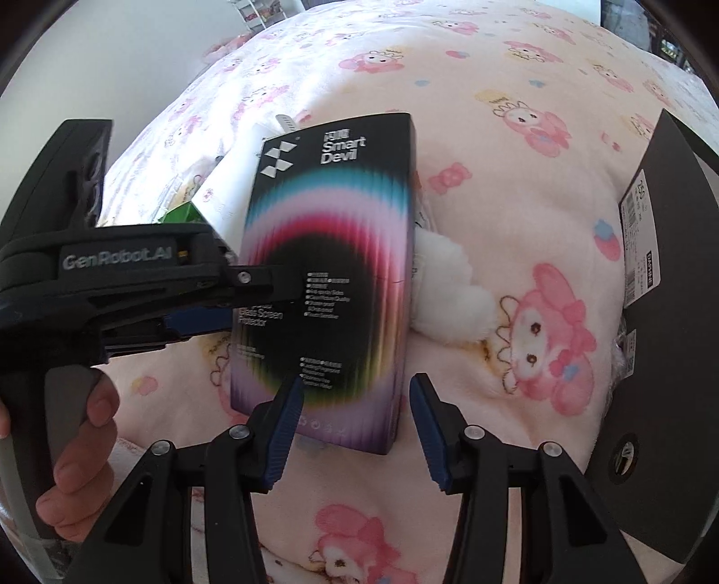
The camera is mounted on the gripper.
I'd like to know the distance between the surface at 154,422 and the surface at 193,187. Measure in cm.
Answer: 24.7 centimetres
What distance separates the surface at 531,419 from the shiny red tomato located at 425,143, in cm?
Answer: can't see any shiny red tomato
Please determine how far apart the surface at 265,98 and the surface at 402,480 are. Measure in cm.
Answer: 42.0 centimetres
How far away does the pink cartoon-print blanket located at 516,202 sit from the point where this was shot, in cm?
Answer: 15.2 centimetres
